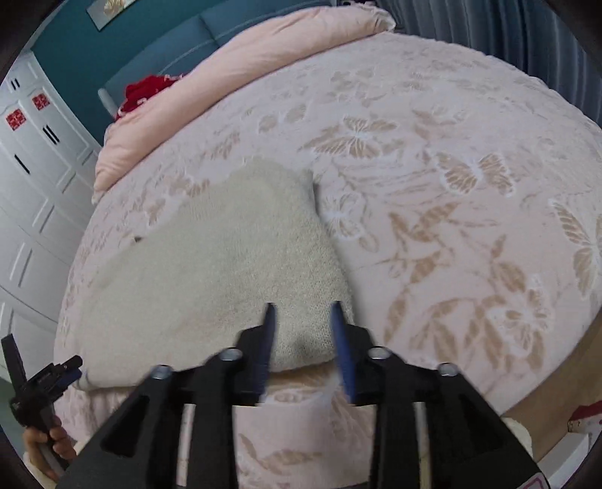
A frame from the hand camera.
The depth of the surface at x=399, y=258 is 18.7 cm.
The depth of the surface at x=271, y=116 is 45.3 cm.
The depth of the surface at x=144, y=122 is 70.6 cm.
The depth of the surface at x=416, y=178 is 22.7 cm.
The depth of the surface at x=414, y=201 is 21.2 cm.
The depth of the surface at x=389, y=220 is 21.1 cm.
